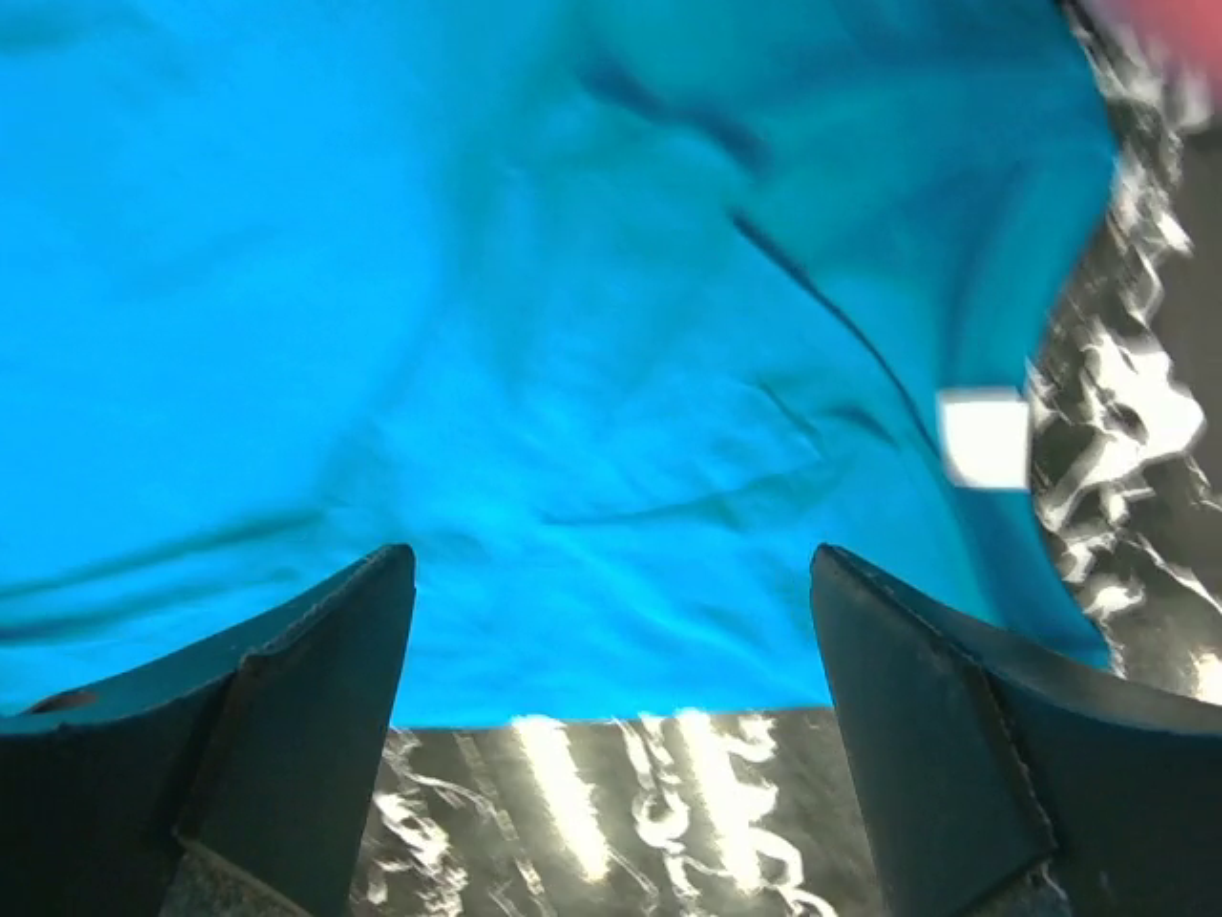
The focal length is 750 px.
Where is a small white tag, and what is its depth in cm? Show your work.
Pixel: (982, 421)
Edges: (942, 440), (1028, 440)
Span in pixels = 1028 - 942 = 86 px
Physical span ~ 2.3 cm
Distance from the camera = focal length * physical span / span in pixels = 750 * 2.3 / 86 = 20.1 cm
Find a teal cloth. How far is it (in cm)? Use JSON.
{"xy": [587, 300], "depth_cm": 21.6}
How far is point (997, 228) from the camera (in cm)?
18.4
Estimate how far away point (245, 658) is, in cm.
8.9
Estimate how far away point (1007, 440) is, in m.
0.205
